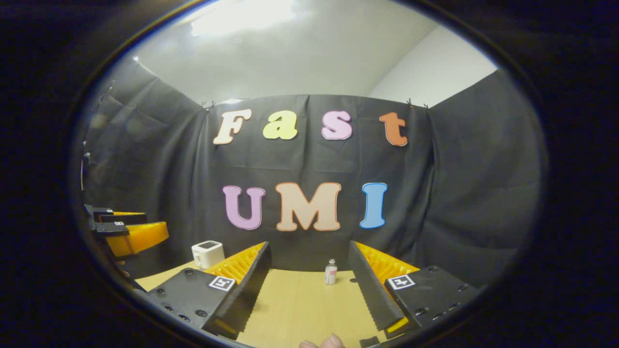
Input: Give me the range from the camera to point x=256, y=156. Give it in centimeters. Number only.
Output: 93.9
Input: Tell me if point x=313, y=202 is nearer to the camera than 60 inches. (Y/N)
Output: Y
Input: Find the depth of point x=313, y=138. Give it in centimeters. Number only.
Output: 98.4
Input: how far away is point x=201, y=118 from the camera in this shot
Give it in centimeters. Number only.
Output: 97.6
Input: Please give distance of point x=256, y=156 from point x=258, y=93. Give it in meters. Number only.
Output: 1.587
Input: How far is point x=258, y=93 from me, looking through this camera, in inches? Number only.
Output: 72.6
